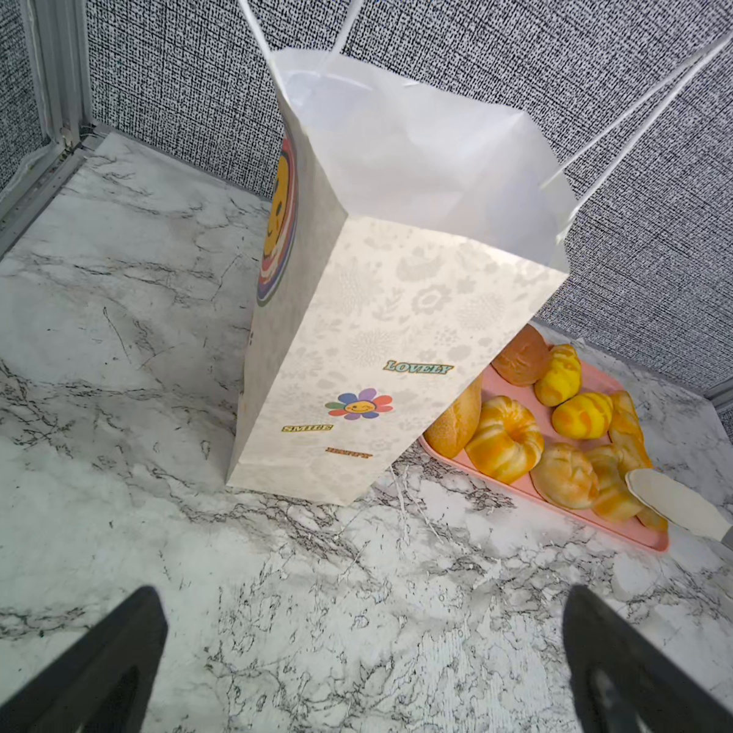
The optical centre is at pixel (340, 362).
xyz of the yellow pastry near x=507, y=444 relative to the camera, in cm, axes x right, y down, z forward. -> (16.3, 7.0, 44.8)
